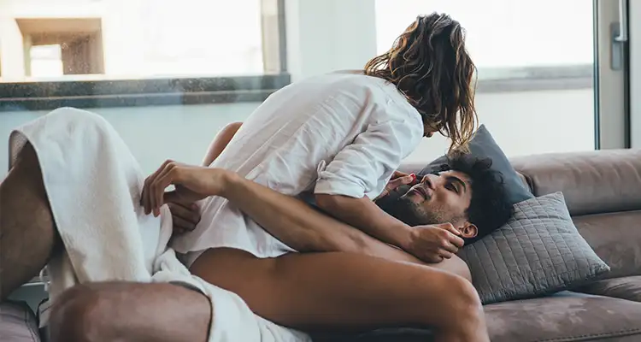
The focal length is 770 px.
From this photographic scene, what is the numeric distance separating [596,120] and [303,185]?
2160 millimetres

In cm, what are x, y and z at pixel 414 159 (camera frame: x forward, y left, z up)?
(323, -39, 5)

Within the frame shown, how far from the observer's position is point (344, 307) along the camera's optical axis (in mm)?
1572

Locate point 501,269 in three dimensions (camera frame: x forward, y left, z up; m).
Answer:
(2.09, -0.49, -0.27)

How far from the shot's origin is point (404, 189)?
219 cm

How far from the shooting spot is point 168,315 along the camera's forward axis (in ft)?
4.36

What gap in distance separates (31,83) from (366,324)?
1612mm

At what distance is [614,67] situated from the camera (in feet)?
11.1

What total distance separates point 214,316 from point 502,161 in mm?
1273

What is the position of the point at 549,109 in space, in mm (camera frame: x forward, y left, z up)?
(3432, -1014, 271)

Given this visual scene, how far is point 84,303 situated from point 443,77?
97cm

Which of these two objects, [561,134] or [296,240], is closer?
[296,240]

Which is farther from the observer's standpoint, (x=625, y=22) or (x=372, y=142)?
(x=625, y=22)

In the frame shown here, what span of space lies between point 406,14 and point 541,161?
3.08 ft

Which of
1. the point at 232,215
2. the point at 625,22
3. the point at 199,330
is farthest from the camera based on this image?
the point at 625,22

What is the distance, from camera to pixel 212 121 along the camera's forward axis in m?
2.85

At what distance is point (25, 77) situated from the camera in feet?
8.63

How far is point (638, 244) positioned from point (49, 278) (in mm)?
1808

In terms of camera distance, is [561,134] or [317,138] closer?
[317,138]

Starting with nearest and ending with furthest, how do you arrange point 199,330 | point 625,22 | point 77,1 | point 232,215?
1. point 199,330
2. point 232,215
3. point 77,1
4. point 625,22

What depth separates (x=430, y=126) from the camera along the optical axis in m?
1.86

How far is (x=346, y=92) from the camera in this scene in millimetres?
1698

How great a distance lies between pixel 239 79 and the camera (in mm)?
2889
